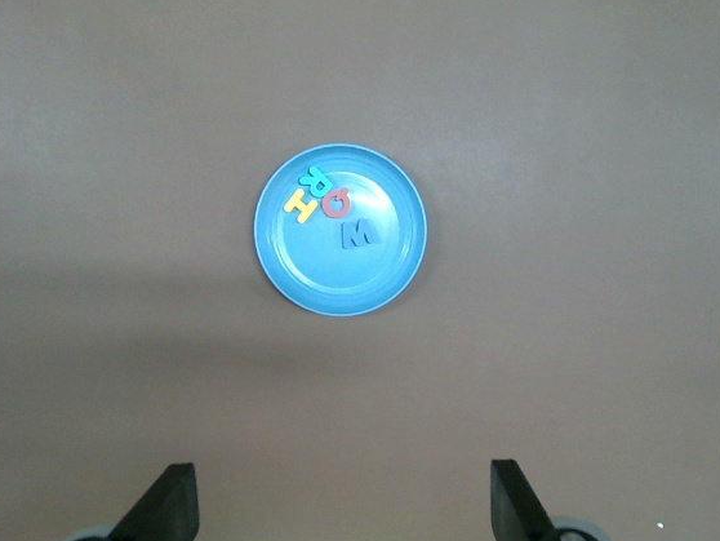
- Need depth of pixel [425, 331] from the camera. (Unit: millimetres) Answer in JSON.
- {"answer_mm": 614}
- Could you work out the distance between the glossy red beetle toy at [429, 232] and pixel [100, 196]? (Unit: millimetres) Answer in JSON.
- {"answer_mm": null}
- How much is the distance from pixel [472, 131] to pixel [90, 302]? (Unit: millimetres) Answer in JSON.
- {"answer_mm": 500}
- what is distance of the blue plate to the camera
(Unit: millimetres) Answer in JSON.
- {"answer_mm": 598}
